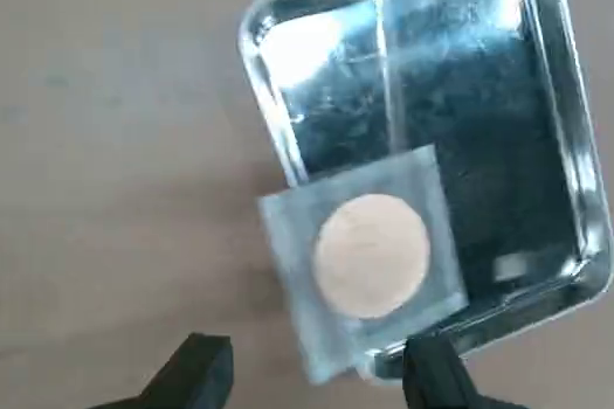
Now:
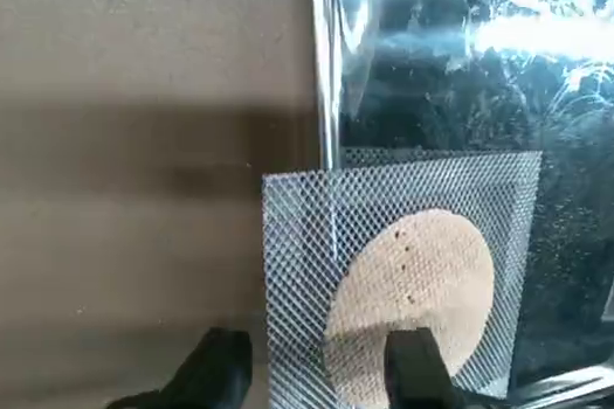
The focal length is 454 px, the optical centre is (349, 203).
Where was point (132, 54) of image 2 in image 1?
[189, 158]
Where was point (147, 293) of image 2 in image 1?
[225, 277]
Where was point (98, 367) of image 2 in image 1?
[211, 322]
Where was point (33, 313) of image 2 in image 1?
[173, 298]
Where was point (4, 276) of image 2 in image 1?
[157, 281]
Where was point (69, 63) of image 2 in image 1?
[163, 171]
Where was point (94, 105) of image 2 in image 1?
[178, 187]
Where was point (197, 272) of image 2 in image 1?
[248, 261]
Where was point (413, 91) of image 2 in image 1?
[337, 133]
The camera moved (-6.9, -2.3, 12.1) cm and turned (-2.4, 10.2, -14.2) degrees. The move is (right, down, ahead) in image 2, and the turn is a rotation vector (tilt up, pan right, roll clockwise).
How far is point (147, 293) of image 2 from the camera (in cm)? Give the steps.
In image 1: (225, 277)
Lens distortion: small
Without the rotation = (225, 277) rotated by (2.4, -10.2, 14.2) degrees = (121, 217)
Disparity in y = 217 - 293 = -76 px
Pixels from centre = 217 - 203 = 14 px
Depth = (focal length * move down - pixels from centre * move ahead) / disparity = (454 * (-2.3) - 14 * 12.1) / (-76) = (-1044.2 - 169.4) / (-76) = -1213.6 / (-76) = 16.0 cm
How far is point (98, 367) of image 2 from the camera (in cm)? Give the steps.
In image 1: (211, 322)
Lens distortion: small
Without the rotation = (211, 322) rotated by (2.4, -10.2, 14.2) degrees = (94, 260)
Disparity in y = 260 - 367 = -107 px
Pixels from centre = 260 - 203 = 57 px
Depth = (focal length * move down - pixels from centre * move ahead) / disparity = (454 * (-2.3) - 57 * 12.1) / (-107) = (-1044.2 - 689.7) / (-107) = -1733.9 / (-107) = 16.2 cm
